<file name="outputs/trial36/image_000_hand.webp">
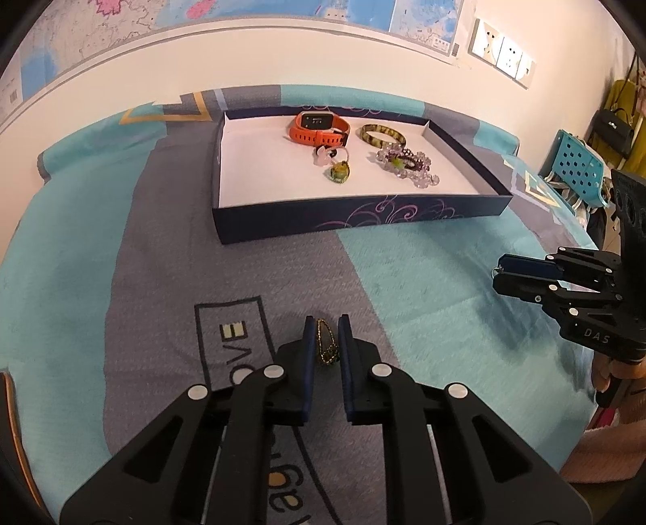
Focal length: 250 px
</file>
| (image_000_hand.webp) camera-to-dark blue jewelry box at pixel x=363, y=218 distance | 17.7 centimeters |
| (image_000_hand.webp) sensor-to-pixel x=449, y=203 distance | 19.1 centimeters |
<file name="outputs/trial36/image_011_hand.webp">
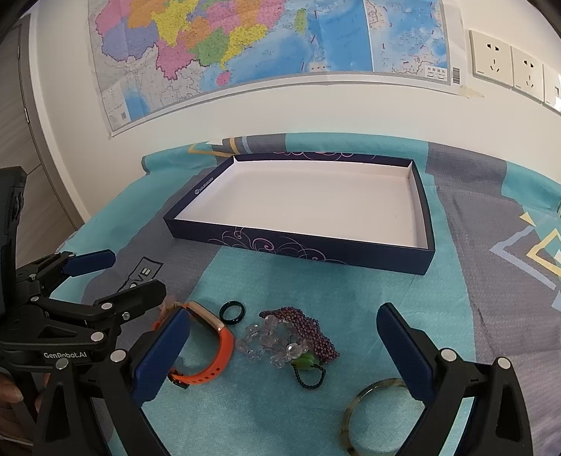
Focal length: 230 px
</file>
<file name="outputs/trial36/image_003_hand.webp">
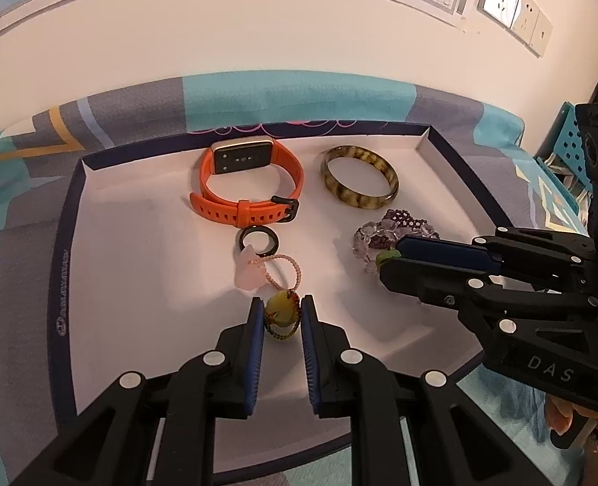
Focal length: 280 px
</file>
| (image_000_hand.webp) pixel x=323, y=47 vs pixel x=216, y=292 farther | pixel x=323, y=47 |
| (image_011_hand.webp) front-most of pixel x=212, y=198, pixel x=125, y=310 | pixel x=125, y=310 |
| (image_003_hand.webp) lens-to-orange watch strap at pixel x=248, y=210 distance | 14.8 centimeters |
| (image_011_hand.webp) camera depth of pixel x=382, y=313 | 10.0 centimeters |
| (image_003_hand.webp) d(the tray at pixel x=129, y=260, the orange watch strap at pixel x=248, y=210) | 7.4 centimeters |
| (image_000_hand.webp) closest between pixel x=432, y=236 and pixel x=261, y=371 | pixel x=261, y=371 |
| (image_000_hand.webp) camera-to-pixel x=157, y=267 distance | 13.6 centimeters |
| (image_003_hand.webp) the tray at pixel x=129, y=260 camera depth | 13.3 centimeters |
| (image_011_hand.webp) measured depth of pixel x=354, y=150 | 36.3 centimeters |
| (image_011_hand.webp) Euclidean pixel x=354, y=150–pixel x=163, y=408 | 42.0 centimeters |
